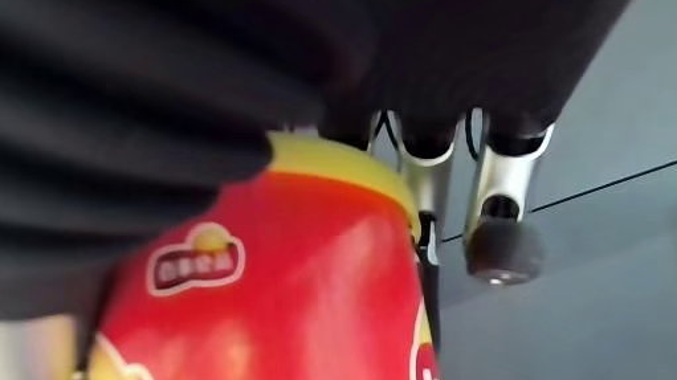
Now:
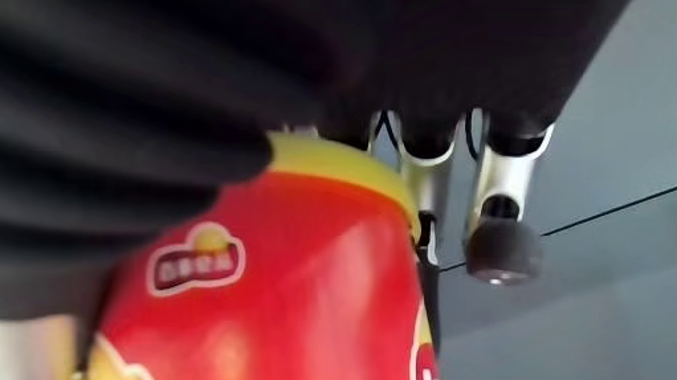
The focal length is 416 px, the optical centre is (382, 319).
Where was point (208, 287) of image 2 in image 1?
moved
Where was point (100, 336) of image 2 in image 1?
on the gripper
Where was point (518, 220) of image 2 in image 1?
on the gripper
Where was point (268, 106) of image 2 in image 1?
on the gripper
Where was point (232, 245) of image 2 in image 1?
moved
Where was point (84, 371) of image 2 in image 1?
on the gripper
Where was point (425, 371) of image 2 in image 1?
on the gripper
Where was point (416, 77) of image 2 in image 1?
on the gripper
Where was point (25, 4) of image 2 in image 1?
on the gripper
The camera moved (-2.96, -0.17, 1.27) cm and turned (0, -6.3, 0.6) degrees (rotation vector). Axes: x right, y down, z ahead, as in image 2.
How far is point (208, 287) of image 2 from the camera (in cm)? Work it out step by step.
Same point in image 1: it moved, so can't triangulate
Depth by eye ≈ 6.7 cm
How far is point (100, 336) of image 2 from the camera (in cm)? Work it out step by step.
Same point in image 1: it moves with the camera, so can't triangulate
Depth by eye ≈ 7.1 cm
